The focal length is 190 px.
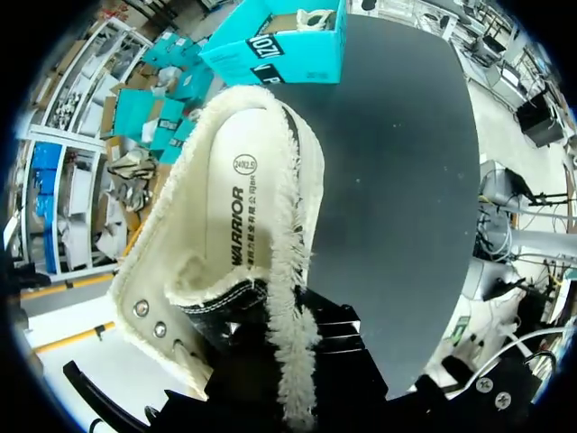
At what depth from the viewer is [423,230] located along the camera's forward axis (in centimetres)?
30.8

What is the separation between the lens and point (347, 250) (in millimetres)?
344

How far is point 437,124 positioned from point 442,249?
27.0cm

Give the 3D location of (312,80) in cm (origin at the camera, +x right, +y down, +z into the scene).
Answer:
(4.0, -31.8, 34.2)

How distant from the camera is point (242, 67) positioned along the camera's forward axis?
0.306 m

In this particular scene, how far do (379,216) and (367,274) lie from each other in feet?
0.369

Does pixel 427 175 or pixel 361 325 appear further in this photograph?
pixel 361 325

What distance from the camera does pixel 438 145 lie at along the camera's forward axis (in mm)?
294

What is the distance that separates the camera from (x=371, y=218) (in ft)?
1.092

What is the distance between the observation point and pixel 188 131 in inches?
42.24

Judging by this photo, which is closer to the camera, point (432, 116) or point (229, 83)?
point (432, 116)

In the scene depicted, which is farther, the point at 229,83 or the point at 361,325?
the point at 229,83

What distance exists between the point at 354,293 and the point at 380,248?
0.329ft

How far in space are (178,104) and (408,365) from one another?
1.617 metres

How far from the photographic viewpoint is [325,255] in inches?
13.89

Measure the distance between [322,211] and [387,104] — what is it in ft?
0.915

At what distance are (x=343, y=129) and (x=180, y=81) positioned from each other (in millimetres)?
1739

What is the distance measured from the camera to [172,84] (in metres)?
1.105

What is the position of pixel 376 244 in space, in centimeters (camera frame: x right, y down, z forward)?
(15.2, 4.1, 33.1)

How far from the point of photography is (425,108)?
0.296 meters

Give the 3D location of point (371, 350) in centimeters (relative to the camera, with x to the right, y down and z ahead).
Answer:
(17.2, 28.4, 32.8)
